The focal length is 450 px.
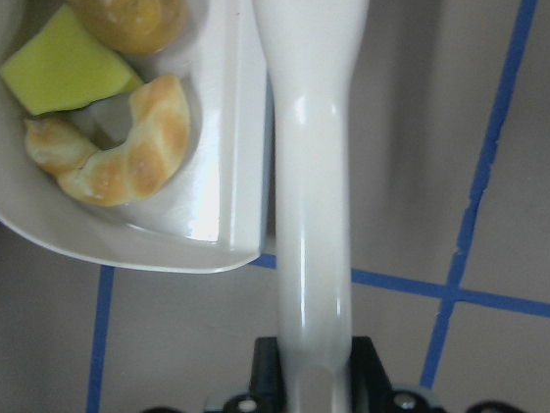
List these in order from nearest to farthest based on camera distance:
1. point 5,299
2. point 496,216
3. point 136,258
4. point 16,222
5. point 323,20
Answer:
point 323,20
point 16,222
point 136,258
point 496,216
point 5,299

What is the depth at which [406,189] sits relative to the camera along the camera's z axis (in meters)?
0.30

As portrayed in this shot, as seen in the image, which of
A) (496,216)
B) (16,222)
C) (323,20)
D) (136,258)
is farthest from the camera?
(496,216)

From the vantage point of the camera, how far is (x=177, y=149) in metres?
0.26

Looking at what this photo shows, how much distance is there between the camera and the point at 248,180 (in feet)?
0.95

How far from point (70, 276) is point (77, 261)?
0.043ft

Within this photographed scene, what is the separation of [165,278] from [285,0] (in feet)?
0.77

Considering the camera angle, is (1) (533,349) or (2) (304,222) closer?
(2) (304,222)

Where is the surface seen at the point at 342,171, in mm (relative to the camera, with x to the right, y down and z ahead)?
(21, -11, 142)

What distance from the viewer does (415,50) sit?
0.924 feet

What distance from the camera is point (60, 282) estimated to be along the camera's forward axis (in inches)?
13.13

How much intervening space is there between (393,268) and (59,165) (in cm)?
22.2

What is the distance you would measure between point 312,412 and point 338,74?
0.343ft

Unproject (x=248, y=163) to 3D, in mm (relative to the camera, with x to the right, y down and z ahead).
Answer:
(-17, -27, 285)

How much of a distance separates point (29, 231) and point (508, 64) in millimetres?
300

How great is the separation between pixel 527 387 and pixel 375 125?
0.22 m

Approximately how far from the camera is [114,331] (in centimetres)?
33.8

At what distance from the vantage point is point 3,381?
0.35m

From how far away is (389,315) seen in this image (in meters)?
0.32

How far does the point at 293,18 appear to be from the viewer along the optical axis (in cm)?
13.8

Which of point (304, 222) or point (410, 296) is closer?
point (304, 222)

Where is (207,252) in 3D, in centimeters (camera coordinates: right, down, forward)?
(-4.5, 3.1, 30.2)

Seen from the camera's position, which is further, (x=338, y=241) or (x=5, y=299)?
(x=5, y=299)
